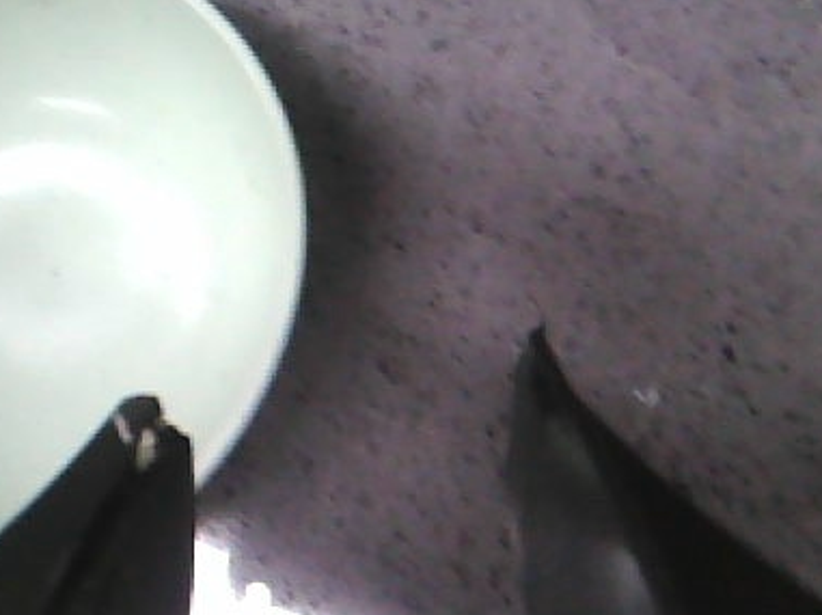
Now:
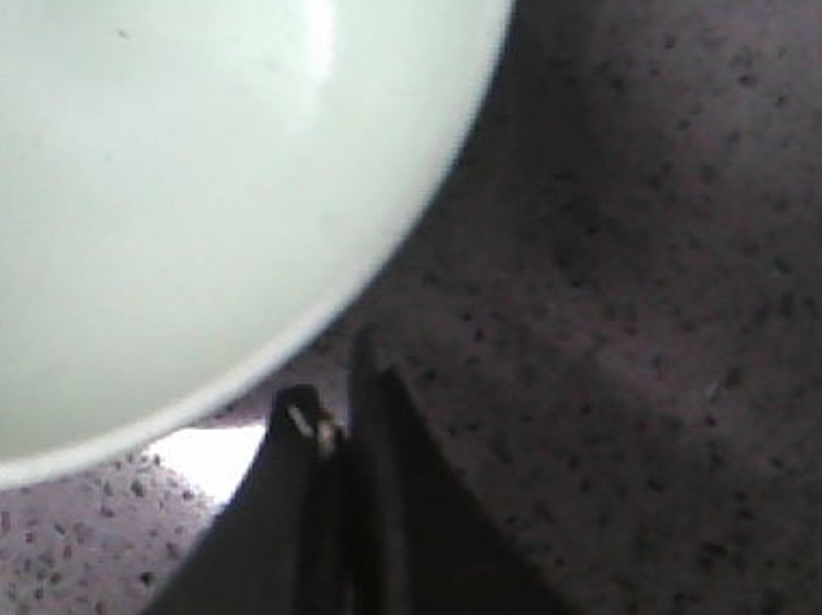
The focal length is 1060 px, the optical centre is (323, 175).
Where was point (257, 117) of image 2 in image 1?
[166, 316]
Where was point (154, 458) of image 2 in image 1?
hidden
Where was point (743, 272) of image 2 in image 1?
[499, 356]
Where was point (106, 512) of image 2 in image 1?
hidden
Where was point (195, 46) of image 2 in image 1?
[113, 275]
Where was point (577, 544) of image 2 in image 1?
[430, 560]
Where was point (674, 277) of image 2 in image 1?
[458, 368]
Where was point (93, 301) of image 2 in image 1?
hidden
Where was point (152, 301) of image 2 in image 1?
hidden
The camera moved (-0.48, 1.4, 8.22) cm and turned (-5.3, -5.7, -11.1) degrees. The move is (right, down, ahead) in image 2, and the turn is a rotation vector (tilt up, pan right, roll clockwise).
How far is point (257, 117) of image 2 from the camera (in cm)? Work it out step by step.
Same point in image 1: (166, 316)
Lens distortion: small
Corrected for the turn = (166, 316) rotated by (5.3, 5.7, 11.1) degrees = (258, 195)
Disparity in y = 195 - 117 = 78 px
Pixels from centre = 195 - 175 = 20 px
Depth = (focal length * move down - pixels from centre * move ahead) / disparity = (1060 * 1.4 - 20 * 8.22) / 78 = (1484 - 164.4) / 78 = 1319.6 / 78 = 16.9 cm
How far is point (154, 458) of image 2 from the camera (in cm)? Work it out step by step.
Same point in image 1: hidden, so can't triangulate
Depth ~ 16.8 cm
